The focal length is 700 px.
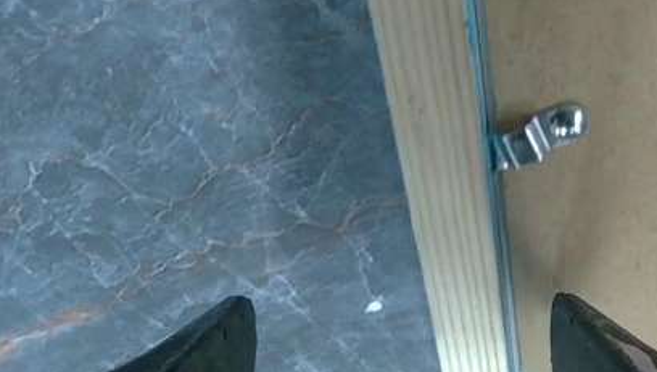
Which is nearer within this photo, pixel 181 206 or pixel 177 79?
pixel 177 79

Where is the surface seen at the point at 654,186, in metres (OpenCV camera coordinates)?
(0.065, 0.000, 0.132)

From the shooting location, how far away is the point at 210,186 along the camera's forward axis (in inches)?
6.40

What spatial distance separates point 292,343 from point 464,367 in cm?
4.9

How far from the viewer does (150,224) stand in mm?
174

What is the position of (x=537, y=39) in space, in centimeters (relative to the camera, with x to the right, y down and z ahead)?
(3.8, -2.7, 12.4)

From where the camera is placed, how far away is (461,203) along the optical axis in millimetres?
140

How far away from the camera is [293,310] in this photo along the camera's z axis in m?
0.182

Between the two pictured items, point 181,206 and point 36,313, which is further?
point 36,313

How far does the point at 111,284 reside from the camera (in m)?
0.190

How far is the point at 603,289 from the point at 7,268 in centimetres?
15.3

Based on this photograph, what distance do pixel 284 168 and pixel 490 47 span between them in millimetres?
53

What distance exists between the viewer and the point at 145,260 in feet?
0.596

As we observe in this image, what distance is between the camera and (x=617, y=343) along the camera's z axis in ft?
0.344

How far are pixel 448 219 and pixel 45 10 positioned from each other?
0.294 ft

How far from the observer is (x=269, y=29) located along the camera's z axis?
137 mm

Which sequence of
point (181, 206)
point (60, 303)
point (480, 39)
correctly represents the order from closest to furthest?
1. point (480, 39)
2. point (181, 206)
3. point (60, 303)

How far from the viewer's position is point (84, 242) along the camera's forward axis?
0.599 ft

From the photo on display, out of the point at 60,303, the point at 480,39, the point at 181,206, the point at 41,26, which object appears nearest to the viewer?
the point at 480,39

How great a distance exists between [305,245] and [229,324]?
44 mm

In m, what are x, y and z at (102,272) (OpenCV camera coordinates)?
(-0.058, 0.023, 0.188)

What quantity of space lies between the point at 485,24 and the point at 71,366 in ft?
0.534

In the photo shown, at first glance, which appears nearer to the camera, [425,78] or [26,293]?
[425,78]
